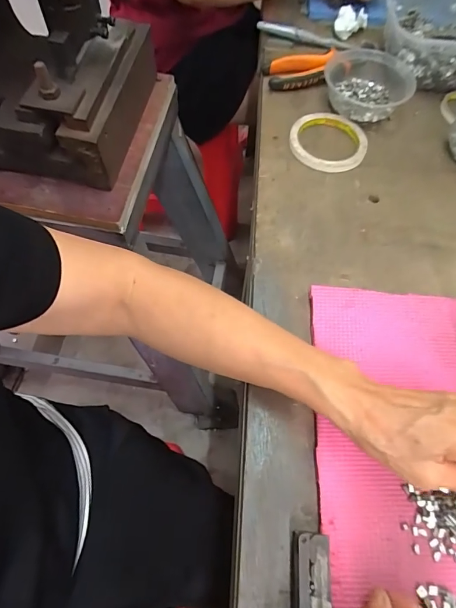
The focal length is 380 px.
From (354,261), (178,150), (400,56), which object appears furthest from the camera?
(178,150)

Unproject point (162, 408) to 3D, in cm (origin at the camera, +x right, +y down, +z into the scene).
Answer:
(-17.2, 27.4, 100.6)

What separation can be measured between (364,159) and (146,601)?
0.610 metres

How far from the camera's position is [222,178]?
1163 mm

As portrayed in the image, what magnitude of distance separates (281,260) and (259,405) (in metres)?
0.157

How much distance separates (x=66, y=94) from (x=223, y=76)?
44.8cm

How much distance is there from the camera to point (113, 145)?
46.1cm

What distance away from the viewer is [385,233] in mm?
436

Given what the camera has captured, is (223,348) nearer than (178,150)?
Yes

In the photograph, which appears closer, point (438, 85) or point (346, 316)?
point (346, 316)

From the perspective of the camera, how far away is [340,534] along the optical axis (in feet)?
0.948

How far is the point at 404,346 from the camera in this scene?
360 millimetres

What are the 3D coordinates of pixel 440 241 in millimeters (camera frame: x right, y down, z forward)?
(241, -70, 434)

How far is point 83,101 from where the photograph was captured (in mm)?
427

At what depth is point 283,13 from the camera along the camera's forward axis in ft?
2.241

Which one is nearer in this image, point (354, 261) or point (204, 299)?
point (204, 299)

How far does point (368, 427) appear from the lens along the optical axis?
10.53 inches

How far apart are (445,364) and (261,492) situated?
204mm

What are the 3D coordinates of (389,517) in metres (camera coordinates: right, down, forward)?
(0.124, 0.165, 0.295)

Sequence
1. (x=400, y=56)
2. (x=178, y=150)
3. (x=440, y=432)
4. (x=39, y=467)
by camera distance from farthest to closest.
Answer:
(x=178, y=150), (x=400, y=56), (x=39, y=467), (x=440, y=432)

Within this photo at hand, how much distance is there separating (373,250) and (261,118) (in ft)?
0.796

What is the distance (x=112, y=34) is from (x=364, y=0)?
0.413 metres

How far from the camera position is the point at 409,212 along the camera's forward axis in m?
0.450
